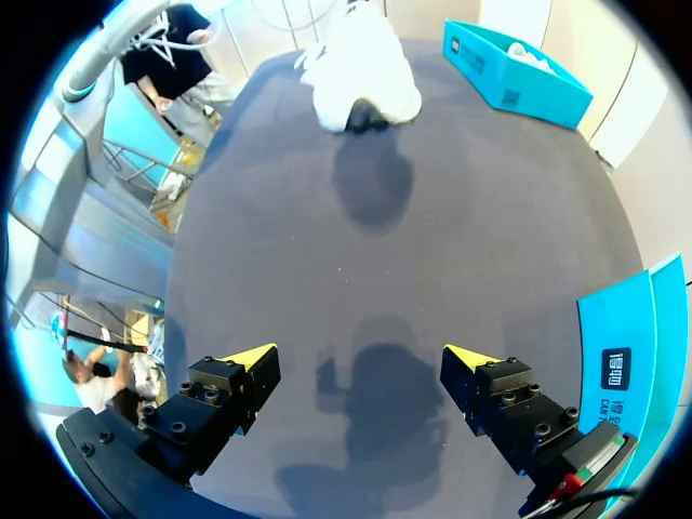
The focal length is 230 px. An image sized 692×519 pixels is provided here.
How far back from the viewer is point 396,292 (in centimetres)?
24.9

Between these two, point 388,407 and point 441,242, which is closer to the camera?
point 388,407

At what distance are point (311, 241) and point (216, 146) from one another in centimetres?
37.0

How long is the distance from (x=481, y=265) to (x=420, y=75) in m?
0.491

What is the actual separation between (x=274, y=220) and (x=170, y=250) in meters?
0.551

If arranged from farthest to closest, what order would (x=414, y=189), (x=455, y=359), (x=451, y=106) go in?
(x=451, y=106), (x=414, y=189), (x=455, y=359)

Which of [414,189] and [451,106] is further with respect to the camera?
[451,106]

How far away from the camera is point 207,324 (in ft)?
0.850

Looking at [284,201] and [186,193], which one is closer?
[284,201]

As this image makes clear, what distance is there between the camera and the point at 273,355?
0.103m

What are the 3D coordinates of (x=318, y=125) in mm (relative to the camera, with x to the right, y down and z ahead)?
(-78, -255, 353)

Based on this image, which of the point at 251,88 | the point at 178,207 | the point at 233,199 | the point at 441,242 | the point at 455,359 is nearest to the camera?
the point at 455,359

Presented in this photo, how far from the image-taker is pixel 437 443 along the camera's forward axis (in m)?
0.189

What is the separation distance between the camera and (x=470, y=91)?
0.366 metres

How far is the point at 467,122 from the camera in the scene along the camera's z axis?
327 millimetres

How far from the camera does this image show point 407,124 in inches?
13.09

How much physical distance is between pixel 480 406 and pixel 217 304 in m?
0.316

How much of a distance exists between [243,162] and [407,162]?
28.8cm

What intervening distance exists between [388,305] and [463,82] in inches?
21.96

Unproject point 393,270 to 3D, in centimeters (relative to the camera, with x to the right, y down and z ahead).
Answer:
(3.6, 0.5, 25.8)

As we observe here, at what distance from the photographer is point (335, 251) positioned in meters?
0.272

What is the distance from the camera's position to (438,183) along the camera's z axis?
0.947 feet

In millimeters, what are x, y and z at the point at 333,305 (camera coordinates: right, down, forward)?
(-31, 44, 252)
